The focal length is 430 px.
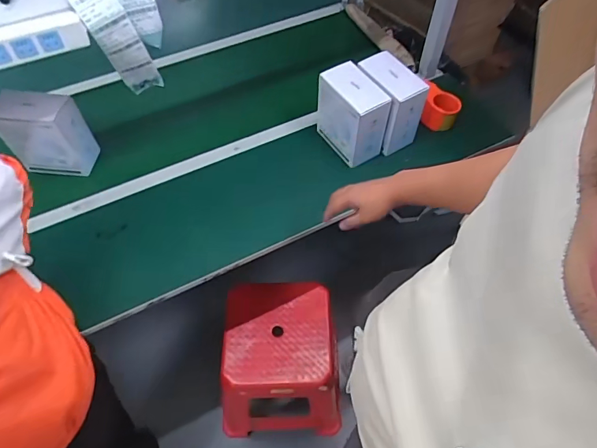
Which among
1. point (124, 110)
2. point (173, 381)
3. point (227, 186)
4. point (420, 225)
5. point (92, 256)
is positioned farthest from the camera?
point (420, 225)

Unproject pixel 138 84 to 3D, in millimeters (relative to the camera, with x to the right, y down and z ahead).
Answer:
(-343, -301, 917)

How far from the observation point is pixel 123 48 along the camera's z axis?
820 mm

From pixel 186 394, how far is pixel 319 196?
84.8 centimetres

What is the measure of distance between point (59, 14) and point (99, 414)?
1.088 metres

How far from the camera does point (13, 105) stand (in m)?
0.962

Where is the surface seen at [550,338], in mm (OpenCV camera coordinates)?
(151, 69, 255)

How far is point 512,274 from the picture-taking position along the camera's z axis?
311mm

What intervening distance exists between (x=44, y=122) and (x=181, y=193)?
0.340 meters

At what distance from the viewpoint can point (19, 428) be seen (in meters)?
0.635

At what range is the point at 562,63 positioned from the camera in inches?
33.53

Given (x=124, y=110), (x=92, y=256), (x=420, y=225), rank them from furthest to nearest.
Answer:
1. (x=420, y=225)
2. (x=124, y=110)
3. (x=92, y=256)

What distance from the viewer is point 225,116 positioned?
139.2cm

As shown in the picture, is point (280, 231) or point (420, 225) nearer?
point (280, 231)

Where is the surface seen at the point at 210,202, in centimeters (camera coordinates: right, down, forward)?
(-23.0, -5.7, 111.3)

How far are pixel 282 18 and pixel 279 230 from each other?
2.548 ft

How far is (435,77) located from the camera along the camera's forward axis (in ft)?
4.319

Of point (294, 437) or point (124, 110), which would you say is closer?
point (124, 110)

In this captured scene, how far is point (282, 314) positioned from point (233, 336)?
0.486ft

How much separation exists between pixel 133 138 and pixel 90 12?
620 mm

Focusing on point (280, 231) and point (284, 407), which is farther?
point (284, 407)

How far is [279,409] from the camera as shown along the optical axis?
1384 millimetres

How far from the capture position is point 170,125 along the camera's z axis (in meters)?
1.356
